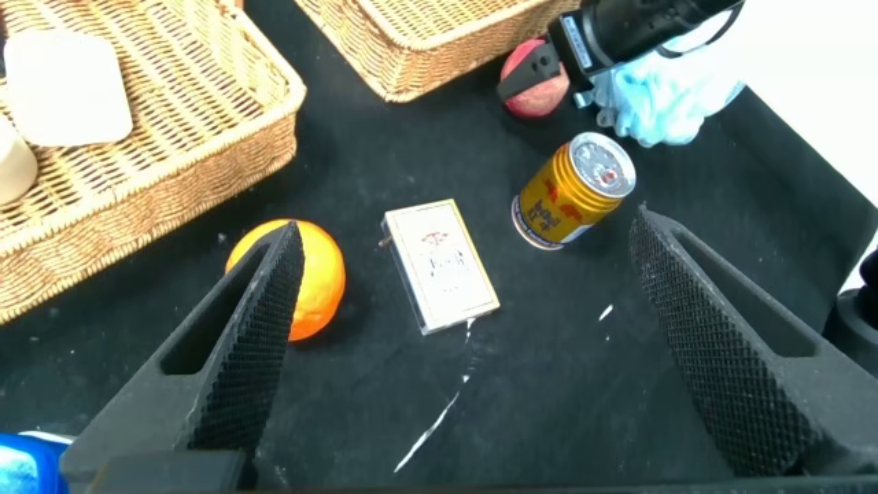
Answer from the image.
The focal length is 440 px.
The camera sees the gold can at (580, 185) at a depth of 33 cm.
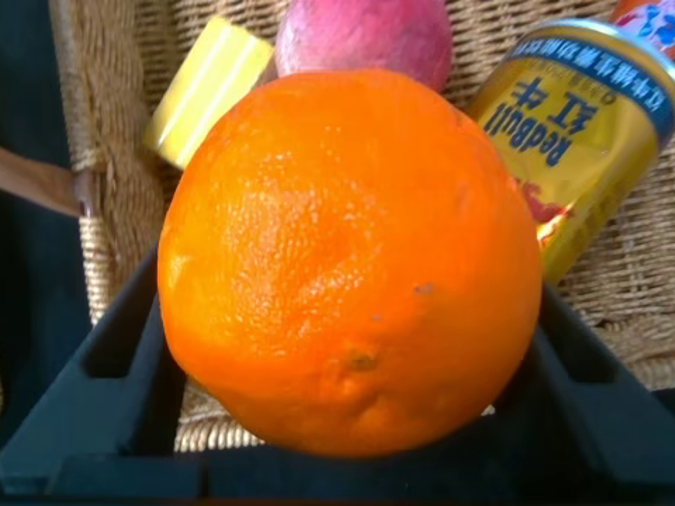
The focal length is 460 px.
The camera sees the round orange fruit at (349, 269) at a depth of 6 cm.
